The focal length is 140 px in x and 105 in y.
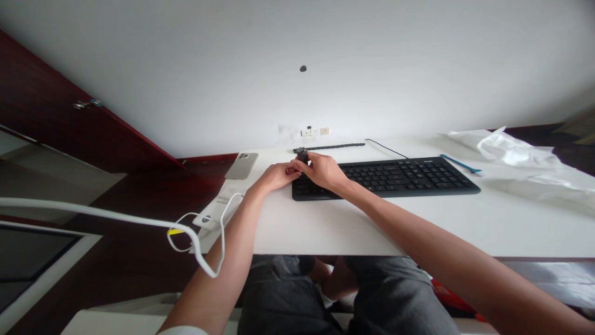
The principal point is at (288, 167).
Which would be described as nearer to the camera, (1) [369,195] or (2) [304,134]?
(1) [369,195]

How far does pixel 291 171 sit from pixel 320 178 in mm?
131

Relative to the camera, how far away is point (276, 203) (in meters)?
0.368

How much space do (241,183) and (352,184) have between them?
319 millimetres

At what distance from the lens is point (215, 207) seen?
37.0cm

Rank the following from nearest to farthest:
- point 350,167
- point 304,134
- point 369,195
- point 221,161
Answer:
point 369,195 → point 350,167 → point 304,134 → point 221,161

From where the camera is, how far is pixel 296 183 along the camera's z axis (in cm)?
40.1

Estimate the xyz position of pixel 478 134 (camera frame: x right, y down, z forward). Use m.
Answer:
(0.586, -0.134, 0.445)

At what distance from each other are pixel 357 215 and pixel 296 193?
15.7cm

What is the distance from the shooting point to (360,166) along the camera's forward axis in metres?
0.419

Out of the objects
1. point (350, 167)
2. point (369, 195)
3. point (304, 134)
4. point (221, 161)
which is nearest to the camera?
point (369, 195)

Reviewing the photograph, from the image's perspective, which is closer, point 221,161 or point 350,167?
point 350,167

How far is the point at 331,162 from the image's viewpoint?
31.6 centimetres

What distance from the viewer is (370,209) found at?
26.6 cm

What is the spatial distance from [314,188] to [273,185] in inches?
4.32

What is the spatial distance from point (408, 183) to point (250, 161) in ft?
1.572

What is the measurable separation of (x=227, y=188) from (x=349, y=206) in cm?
33.2

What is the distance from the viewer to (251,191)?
0.337 m

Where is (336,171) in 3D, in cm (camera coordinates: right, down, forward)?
(10.0, 1.3, 31.2)

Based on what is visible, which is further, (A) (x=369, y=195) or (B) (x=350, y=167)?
(B) (x=350, y=167)

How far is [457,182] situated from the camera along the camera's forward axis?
337 millimetres

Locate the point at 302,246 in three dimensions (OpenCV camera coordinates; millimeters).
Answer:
(27, 212, 290)

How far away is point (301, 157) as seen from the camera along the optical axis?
329 mm
